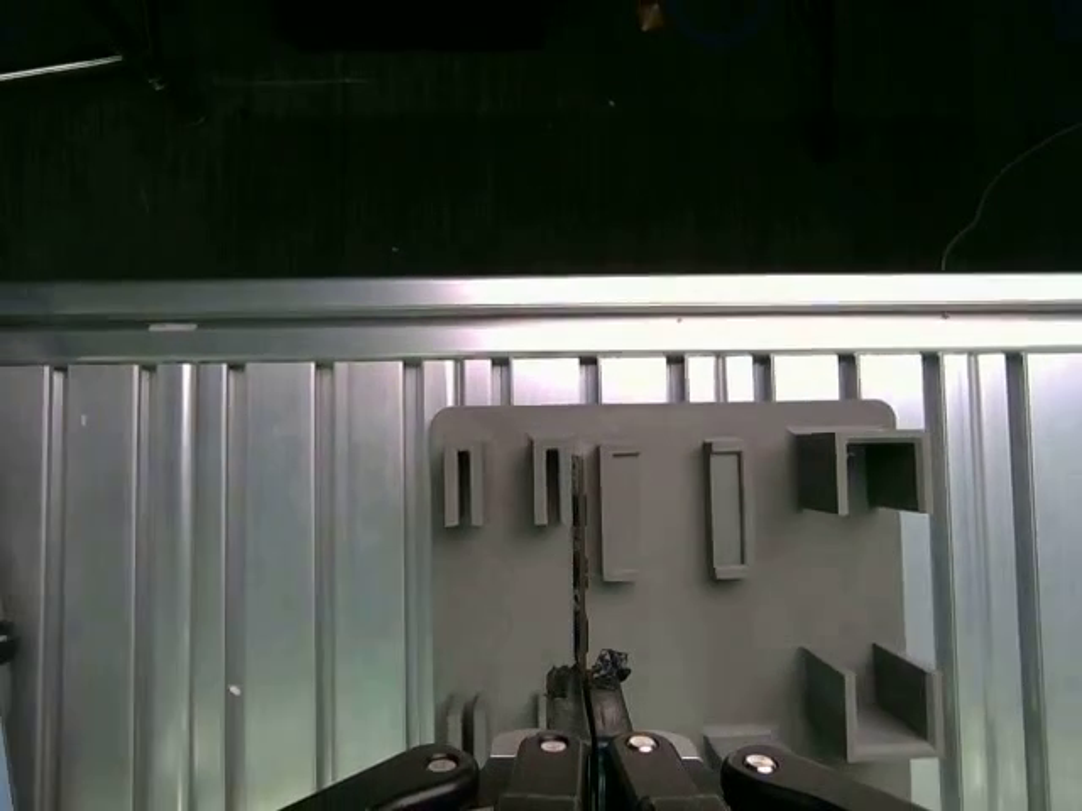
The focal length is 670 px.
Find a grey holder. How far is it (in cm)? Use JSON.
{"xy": [896, 722], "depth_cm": 27.1}
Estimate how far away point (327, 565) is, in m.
0.295
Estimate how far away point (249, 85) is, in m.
1.092
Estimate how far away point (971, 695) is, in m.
0.300
